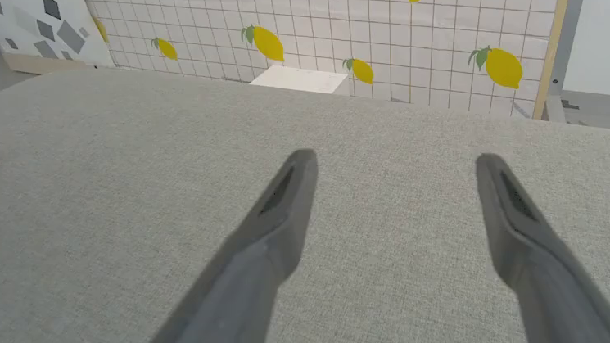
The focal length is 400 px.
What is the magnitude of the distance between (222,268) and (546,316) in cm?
5.7

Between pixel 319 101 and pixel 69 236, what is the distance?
0.254m

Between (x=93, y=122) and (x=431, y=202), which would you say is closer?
(x=431, y=202)

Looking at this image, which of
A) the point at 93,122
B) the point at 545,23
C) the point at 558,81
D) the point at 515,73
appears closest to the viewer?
the point at 93,122

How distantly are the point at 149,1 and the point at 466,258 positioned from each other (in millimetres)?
1140

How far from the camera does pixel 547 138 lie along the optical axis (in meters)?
0.348

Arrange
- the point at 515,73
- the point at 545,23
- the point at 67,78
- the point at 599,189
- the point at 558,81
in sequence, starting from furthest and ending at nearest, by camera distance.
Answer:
the point at 558,81, the point at 515,73, the point at 545,23, the point at 67,78, the point at 599,189

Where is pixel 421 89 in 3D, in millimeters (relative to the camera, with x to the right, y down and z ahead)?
(280, -194, 926)

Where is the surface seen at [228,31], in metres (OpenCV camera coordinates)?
(-0.194, -0.365, 1.072)

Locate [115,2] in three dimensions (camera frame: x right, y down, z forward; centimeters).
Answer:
(-52.1, -47.2, 118.6)

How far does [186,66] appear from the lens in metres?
1.209

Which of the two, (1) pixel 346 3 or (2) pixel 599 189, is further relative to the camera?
(1) pixel 346 3

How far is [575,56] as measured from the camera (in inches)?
34.39

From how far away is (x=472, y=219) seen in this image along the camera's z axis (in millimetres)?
277

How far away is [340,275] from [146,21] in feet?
3.716

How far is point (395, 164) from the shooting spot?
0.339 m

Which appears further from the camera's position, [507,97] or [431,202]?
[507,97]

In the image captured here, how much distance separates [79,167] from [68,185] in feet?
0.083

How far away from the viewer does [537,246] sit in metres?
0.072

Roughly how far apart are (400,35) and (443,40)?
97mm

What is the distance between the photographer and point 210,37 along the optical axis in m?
1.114

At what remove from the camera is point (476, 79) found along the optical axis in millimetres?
846

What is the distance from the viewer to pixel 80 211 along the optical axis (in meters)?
0.347
